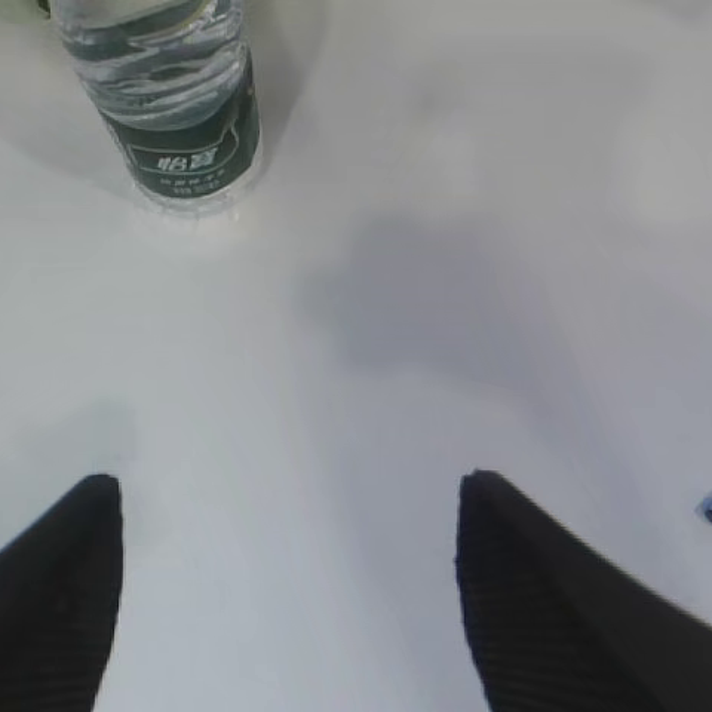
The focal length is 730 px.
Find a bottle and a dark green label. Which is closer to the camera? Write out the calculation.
Bottle: at (162, 66), depth ≈ 22.9 cm
Dark green label: at (192, 162), depth ≈ 27.7 cm
Comparison: 22.9 < 27.7
Closer to the camera: bottle
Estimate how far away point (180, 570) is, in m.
0.291
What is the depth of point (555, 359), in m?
0.307
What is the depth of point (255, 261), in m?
0.325
